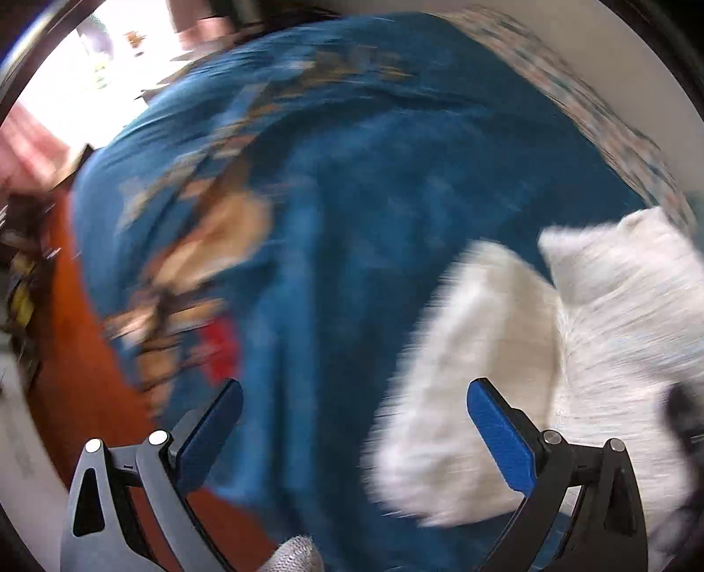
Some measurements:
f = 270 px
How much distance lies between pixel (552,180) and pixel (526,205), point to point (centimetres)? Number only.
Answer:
10.4
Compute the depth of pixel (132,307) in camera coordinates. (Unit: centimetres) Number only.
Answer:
18.7
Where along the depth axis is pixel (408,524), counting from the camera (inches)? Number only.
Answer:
6.4
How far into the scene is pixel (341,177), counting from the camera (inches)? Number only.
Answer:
9.8
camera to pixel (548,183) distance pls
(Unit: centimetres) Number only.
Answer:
29.3
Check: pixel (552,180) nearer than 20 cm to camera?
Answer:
no
